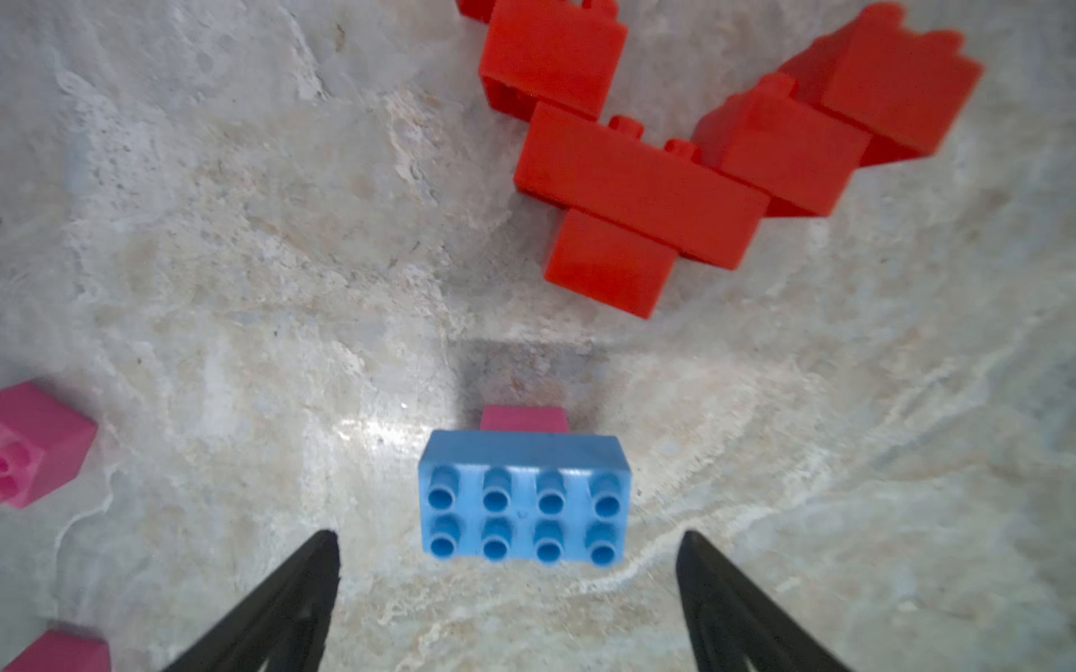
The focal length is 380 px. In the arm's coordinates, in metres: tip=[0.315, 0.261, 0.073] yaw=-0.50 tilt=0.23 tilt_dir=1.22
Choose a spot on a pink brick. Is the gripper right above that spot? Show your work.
Pink brick: at (524, 419)
Going straight down, the gripper lands at: (521, 500)
Gap right in the image ≈ 0.000 m
Gap up in the image ≈ 0.011 m
Image right, in the arm's axes = (cos(yaw), sin(yaw)) = (cos(-0.50), sin(-0.50)) = (0.878, -0.479)
Image up, in the arm's axes = (-sin(yaw), cos(yaw)) = (0.479, 0.878)
Move = gap right × image right + gap up × image up = 0.000 × (0.878, -0.479) + 0.011 × (0.479, 0.878) = (0.005, 0.010) m
Goal = tip + move = (0.315, 0.261) + (0.005, 0.010) = (0.320, 0.271) m
Distance to move = √(0.005² + 0.010²) = 0.011 m
Lined up (within 0.02 m)? 0.011 < 0.02, so yes
